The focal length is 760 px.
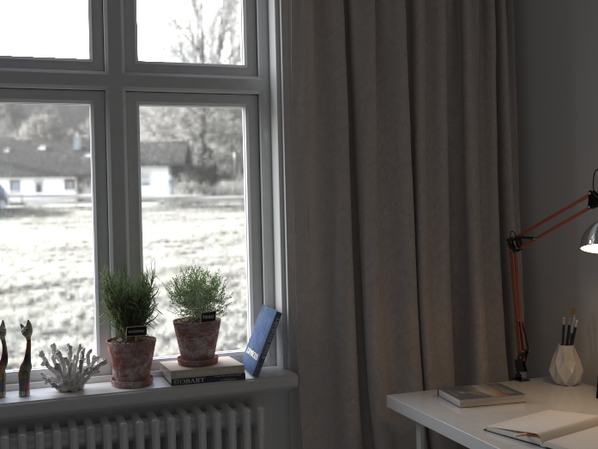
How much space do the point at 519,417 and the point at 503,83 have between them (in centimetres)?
120

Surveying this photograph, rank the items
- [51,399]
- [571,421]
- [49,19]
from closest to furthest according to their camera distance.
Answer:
1. [571,421]
2. [51,399]
3. [49,19]

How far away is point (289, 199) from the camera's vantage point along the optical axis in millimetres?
2527

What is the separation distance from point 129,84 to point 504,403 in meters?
1.50

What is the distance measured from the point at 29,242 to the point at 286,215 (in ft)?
2.72

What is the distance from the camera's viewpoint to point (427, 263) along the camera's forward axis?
2.59 m

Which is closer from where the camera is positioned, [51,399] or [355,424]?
[51,399]

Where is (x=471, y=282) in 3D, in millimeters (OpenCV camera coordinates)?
(582, 194, 2611)

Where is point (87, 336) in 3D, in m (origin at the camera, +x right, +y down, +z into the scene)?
(-0.68, 0.36, 2.43)

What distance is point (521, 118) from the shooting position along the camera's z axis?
9.14 feet

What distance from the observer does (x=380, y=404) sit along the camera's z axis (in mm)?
2473

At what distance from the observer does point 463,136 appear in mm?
2692

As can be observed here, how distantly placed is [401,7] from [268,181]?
28.8 inches

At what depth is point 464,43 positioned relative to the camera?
2.63 meters

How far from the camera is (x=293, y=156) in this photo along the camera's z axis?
2457 mm

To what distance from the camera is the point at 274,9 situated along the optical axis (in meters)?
2.53

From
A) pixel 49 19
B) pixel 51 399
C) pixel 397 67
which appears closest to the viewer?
pixel 51 399

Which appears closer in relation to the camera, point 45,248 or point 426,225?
point 45,248

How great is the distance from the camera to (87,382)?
228cm

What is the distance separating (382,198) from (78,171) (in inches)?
39.4

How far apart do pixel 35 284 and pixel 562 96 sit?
1.83m

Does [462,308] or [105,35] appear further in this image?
[462,308]

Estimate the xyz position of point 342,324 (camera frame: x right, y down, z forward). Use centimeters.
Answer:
(14, 32, 247)
